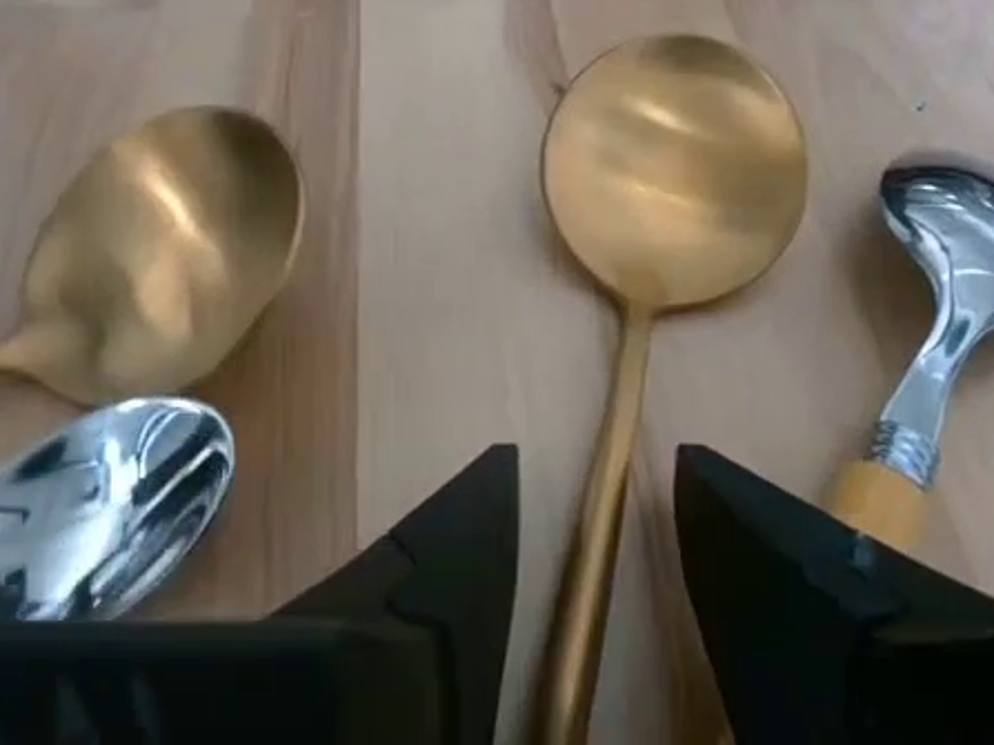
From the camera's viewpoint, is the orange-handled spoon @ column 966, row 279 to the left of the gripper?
nope
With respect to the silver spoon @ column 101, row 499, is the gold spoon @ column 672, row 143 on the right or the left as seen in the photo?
right
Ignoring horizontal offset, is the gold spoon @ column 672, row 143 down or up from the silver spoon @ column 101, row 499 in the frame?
up
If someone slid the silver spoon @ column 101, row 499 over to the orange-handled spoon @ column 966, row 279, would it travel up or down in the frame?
up
